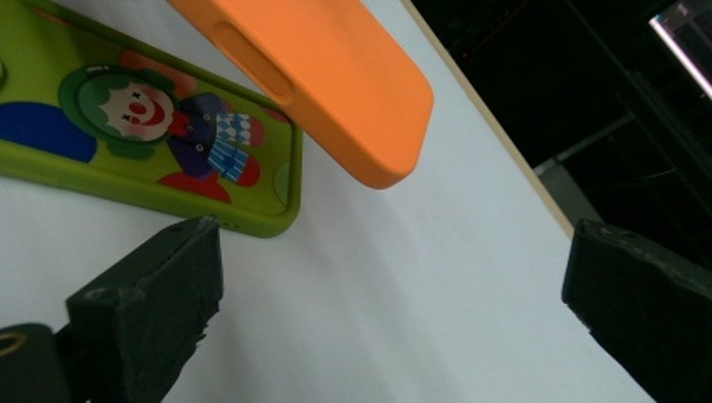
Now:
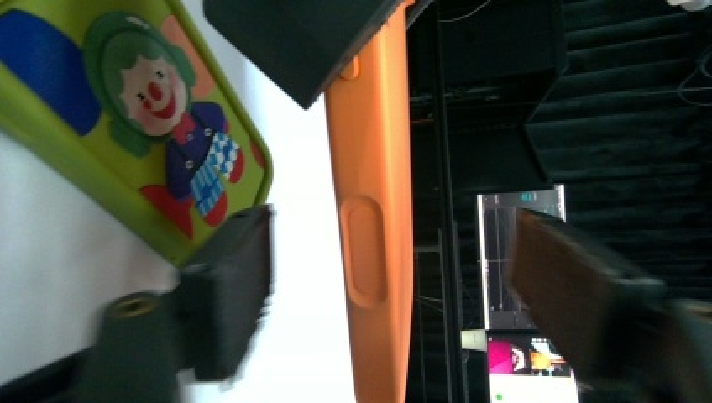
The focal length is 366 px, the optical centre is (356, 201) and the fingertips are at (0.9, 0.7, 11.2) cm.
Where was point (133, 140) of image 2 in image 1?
[134, 149]
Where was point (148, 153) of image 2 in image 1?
[154, 153]
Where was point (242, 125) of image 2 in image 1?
[244, 97]
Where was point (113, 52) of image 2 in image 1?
[86, 97]
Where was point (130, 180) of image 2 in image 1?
[146, 178]
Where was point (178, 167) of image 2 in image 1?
[189, 153]
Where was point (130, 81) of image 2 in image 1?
[111, 110]
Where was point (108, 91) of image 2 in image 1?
[95, 125]
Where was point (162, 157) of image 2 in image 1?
[168, 151]
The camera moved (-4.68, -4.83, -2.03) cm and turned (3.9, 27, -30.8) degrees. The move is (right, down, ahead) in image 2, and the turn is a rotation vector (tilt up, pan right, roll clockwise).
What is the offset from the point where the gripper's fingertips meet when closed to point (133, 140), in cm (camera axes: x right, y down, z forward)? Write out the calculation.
Same point in image 1: (134, 149)
Lens distortion: small
Corrected for the turn = (134, 149) rotated by (-3.9, -27, 30.8) degrees = (-105, -68)
Disparity in x = -105 - 133 = -238 px
Pixels from centre = -105 - 356 = -461 px
Depth = (focal length * move right - pixels from centre * move ahead) / disparity = (366 * (-4.68) - (-461) * (-2.03)) / (-238) = (-1712.88 - 935.83) / (-238) = -2648.71 / (-238) = 11.1 cm
Right of the camera = (x - centre x) * depth / focal length = (133 - 356) * 11.1 / 366 = -6.8 cm
Down from the camera = (y - centre y) * depth / focal length = (140 - 201) * 11.1 / 366 = -1.9 cm
From the fingertips = (right, down, depth) - fingertips = (-6.8, -1.9, 11.1) - (0.9, 0.7, 11.2) = (-7.7, -2.6, -0.1) cm
Between the fingers? no
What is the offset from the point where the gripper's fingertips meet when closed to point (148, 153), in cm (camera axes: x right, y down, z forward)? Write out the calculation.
Same point in image 1: (154, 153)
Lens distortion: small
Corrected for the turn = (154, 153) rotated by (-3.9, -27, 30.8) degrees = (-72, -40)
Disparity in x = -72 - 148 = -220 px
Pixels from centre = -72 - 356 = -428 px
Depth = (focal length * move right - pixels from centre * move ahead) / disparity = (366 * (-4.68) - (-428) * (-2.03)) / (-220) = (-1712.88 - 868.84) / (-220) = -2581.72 / (-220) = 11.7 cm
Right of the camera = (x - centre x) * depth / focal length = (148 - 356) * 11.7 / 366 = -6.6 cm
Down from the camera = (y - centre y) * depth / focal length = (153 - 201) * 11.7 / 366 = -1.5 cm
From the fingertips = (right, down, depth) - fingertips = (-6.6, -1.5, 11.7) - (0.9, 0.7, 11.2) = (-7.5, -2.2, 0.5) cm
Between the fingers? no
